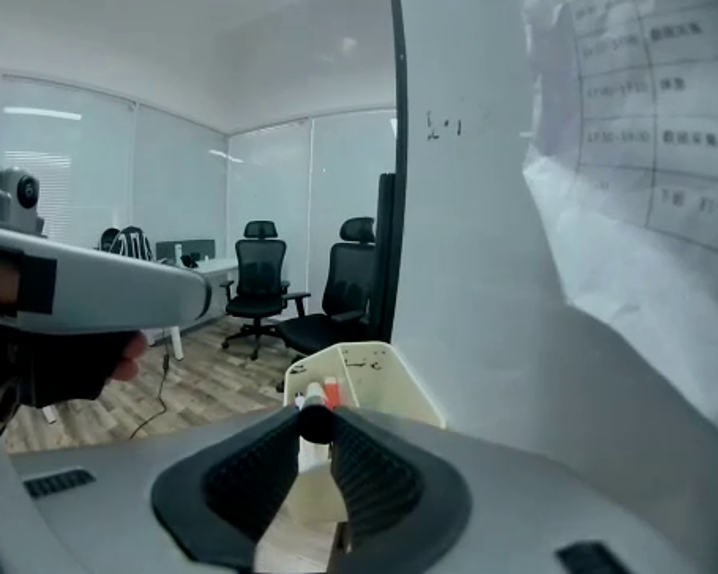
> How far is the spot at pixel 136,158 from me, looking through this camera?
Maybe 4.4 ft.
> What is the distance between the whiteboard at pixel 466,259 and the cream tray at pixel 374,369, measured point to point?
0.5 ft
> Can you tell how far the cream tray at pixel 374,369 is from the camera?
Around 0.7 ft.
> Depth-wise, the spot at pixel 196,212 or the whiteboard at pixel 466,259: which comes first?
The closer one is the whiteboard at pixel 466,259.
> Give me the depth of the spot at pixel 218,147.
Looks like 7.1 ft.
